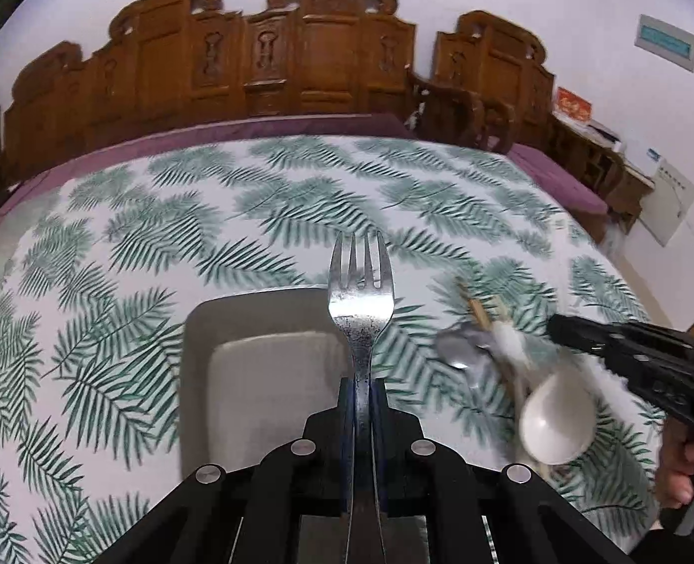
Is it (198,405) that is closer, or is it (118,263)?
(198,405)

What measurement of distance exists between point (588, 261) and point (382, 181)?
14.83 inches

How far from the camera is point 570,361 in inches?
10.17

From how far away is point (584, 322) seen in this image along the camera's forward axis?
14.5cm

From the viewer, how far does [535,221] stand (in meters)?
0.458

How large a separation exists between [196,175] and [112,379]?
1.211ft

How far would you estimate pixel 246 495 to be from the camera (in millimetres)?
62

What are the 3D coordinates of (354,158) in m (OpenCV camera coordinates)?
(0.011, -0.226, 0.529)

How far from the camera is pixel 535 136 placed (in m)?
1.253

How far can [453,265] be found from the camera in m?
0.342

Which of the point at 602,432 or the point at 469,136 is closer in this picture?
the point at 602,432

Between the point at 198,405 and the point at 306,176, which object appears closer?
the point at 198,405

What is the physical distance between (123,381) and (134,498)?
103 mm

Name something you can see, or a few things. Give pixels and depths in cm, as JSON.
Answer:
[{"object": "leaf-patterned worktop", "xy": [114, 251], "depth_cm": 31.6}, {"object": "grey tray", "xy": [199, 371], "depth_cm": 20.1}, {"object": "metal fork", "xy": [361, 301], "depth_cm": 13.4}]

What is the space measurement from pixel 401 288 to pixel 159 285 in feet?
0.838

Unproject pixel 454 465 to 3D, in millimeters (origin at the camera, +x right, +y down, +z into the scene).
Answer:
(28, 47, 66)

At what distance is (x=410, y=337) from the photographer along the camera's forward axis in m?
0.266

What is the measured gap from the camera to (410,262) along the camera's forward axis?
1.108 ft
